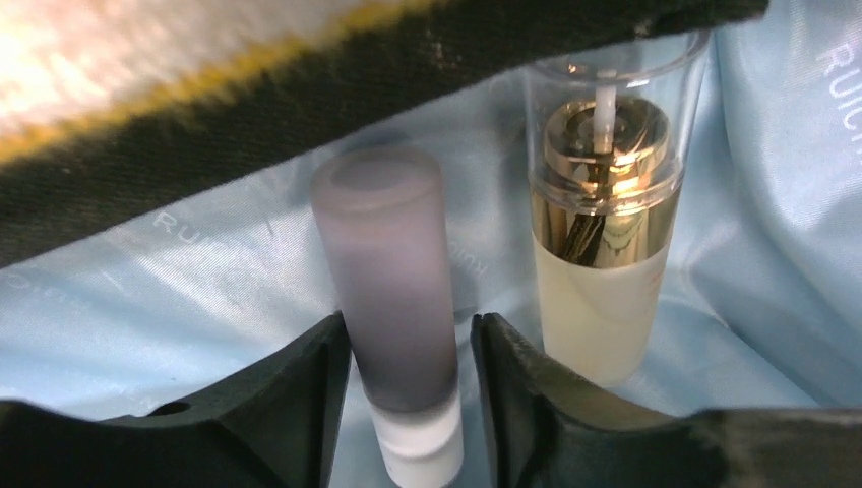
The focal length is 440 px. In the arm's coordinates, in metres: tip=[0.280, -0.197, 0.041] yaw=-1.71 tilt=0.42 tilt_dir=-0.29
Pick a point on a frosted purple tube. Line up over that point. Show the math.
Frosted purple tube: pixel (385, 275)
Where the gripper would land: (414, 322)
Gap right in the image ≈ -0.006 m
Gap up in the image ≈ 0.037 m
Image right, in the arm's axes = (cos(yaw), sin(yaw)) = (cos(-1.71), sin(-1.71)) = (-0.139, -0.990)
Image up, in the arm's axes = (-sin(yaw), cos(yaw)) = (0.990, -0.139)
Move = gap right · image right + gap up · image up = -0.006 · (-0.139, -0.990) + 0.037 · (0.990, -0.139) = (0.037, 0.001) m
Target = tip + move = (0.280, -0.197) + (0.037, 0.001) = (0.317, -0.196) m
Length of the move = √(0.037² + 0.001²) = 0.037 m
Lined up to begin with (within 0.02 m)? 0.037 ≥ 0.02, so no
